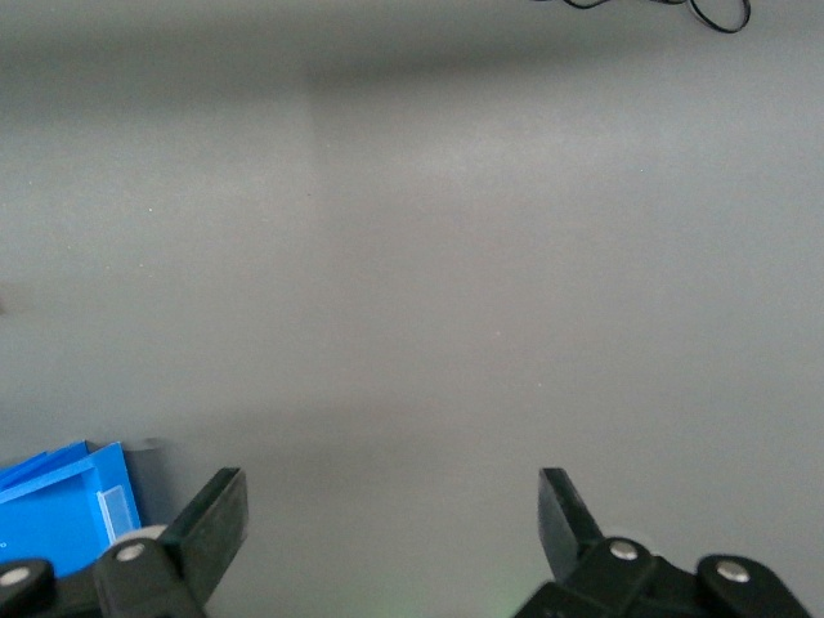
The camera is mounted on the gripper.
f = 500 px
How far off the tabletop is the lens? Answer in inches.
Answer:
24.3 in
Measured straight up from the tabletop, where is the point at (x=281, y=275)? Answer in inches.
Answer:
0.0 in
